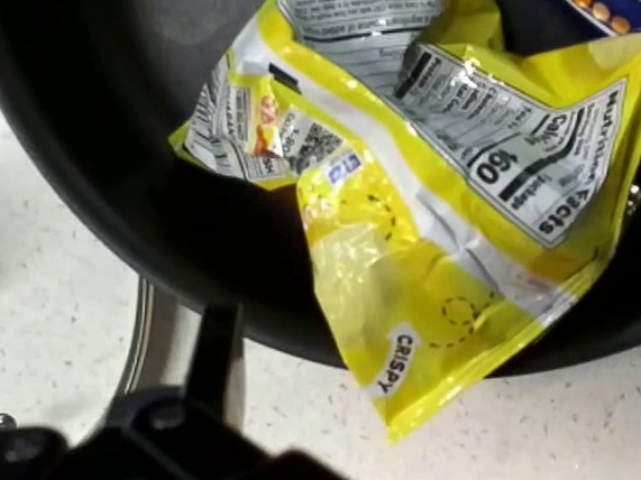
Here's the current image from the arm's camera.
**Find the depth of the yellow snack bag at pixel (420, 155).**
Relative to the camera, the yellow snack bag at pixel (420, 155) sits at a depth of 19.7 centimetres.

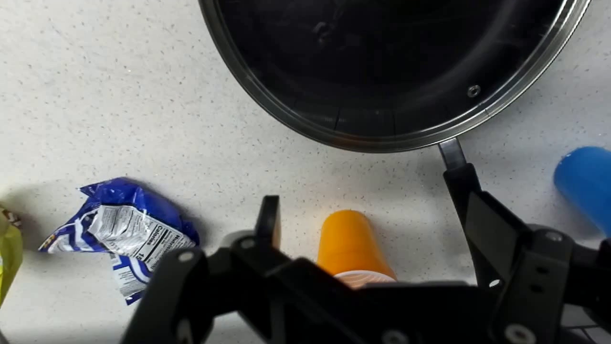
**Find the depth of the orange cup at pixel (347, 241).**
Relative to the camera, the orange cup at pixel (347, 241) sits at a depth of 33.9 centimetres.

